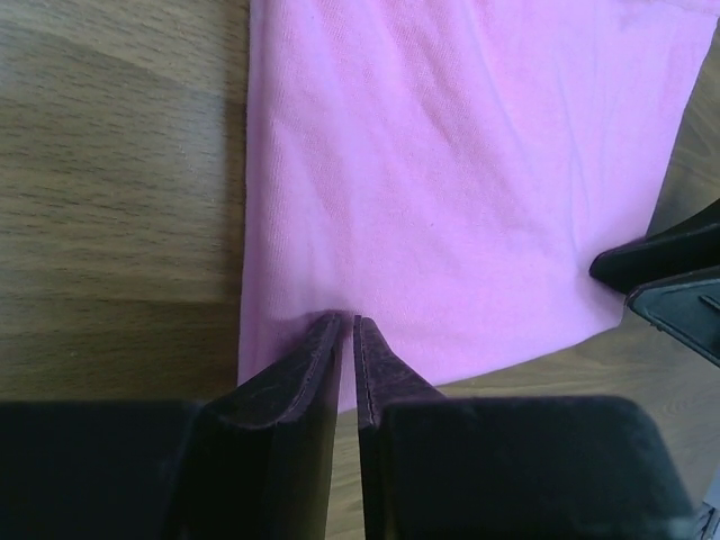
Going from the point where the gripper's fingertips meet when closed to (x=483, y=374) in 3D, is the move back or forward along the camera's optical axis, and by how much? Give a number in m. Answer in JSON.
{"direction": "forward", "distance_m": 0.069}

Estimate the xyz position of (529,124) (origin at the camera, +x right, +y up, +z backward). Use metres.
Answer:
(0.069, 0.063, -0.183)

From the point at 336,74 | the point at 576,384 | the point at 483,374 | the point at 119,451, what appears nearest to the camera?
the point at 119,451

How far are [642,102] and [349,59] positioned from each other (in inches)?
7.31

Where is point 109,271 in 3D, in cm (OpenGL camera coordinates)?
(-6.4, 0.1, -11.1)

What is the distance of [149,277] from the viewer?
4.60 inches

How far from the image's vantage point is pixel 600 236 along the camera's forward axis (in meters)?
0.24

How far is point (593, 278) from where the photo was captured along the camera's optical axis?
0.831 feet

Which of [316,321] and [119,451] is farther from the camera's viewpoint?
[316,321]

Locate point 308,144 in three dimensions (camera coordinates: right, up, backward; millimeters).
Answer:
(-16, 39, -130)

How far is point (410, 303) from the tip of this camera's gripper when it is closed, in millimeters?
36

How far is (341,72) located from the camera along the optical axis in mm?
130

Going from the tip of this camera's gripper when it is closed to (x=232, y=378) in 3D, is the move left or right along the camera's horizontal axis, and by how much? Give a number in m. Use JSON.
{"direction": "left", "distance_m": 0.036}

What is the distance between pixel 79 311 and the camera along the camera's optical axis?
4.31 inches

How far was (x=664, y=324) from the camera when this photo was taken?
231 millimetres

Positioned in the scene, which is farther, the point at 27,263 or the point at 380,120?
the point at 380,120

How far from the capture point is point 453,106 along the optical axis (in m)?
0.15

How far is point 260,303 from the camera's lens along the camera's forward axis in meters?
0.14

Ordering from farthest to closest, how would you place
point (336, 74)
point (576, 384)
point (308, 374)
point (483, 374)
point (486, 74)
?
point (576, 384) → point (483, 374) → point (486, 74) → point (336, 74) → point (308, 374)

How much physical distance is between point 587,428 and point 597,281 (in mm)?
256

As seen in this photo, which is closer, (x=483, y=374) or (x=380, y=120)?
(x=380, y=120)

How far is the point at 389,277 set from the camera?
166 mm

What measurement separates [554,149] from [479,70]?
0.06 meters

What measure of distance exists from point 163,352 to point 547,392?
0.22 m

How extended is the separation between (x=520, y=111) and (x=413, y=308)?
3.58 inches

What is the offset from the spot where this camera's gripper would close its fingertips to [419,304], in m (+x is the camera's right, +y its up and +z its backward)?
(0.028, 0.005, -0.029)

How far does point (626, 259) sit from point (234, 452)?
259 mm
